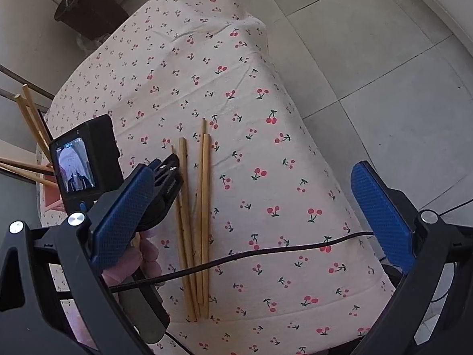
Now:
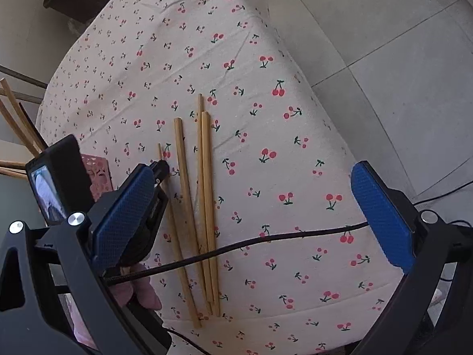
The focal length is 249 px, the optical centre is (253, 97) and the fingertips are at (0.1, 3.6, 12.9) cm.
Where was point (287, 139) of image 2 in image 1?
[276, 161]
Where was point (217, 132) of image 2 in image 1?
[217, 152]
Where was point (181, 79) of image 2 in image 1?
[187, 104]
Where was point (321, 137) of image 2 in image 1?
[306, 160]
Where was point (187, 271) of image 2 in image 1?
[180, 275]
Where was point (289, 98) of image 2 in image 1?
[280, 126]
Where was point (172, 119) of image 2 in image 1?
[177, 138]
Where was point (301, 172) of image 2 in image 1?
[287, 189]
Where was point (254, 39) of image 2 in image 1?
[253, 73]
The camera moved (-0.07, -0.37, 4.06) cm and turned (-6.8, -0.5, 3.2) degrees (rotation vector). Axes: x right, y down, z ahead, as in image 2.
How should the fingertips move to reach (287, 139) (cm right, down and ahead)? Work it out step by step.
Match in image 1: (276, 161)
Lens distortion: small
Corrected for the turn = (276, 161) rotated by (6.8, 0.5, -3.2) degrees = (280, 129)
Disparity in y = 129 - 139 = -10 px
Pixels from centre = 129 - 97 = 32 px
Depth = (focal length * move down - pixels from centre * move ahead) / disparity = (249 * (-0.37) - 32 * 4.06) / (-10) = (-92.13 - 129.92) / (-10) = -222.05 / (-10) = 22.2 cm
Right of the camera = (x - centre x) * depth / focal length = (287 - 253) * 22.2 / 249 = 3.0 cm
Down from the camera = (y - centre y) * depth / focal length = (139 - 97) * 22.2 / 249 = 3.7 cm
From the fingertips = (right, down, depth) - fingertips = (3.0, 3.7, 22.2) - (0.1, 3.6, 12.9) = (2.9, 0.1, 9.3) cm
Would the fingertips close on that exact spot? no
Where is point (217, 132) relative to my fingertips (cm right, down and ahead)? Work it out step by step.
Match in image 1: (217, 152)
Lens distortion: small
Corrected for the turn = (217, 152) rotated by (6.8, 0.5, -3.2) degrees = (222, 123)
Disparity in y = 123 - 132 = -9 px, too small to triangulate
Depth by eye ≈ 25.9 cm
Right of the camera = (x - centre x) * depth / focal length = (217 - 253) * 25.9 / 249 = -3.7 cm
Down from the camera = (y - centre y) * depth / focal length = (132 - 97) * 25.9 / 249 = 3.6 cm
From the fingertips = (right, down, depth) - fingertips = (-3.7, 3.6, 25.9) - (0.1, 3.6, 12.9) = (-3.8, 0.0, 13.0) cm
Would the fingertips close on that exact spot? no
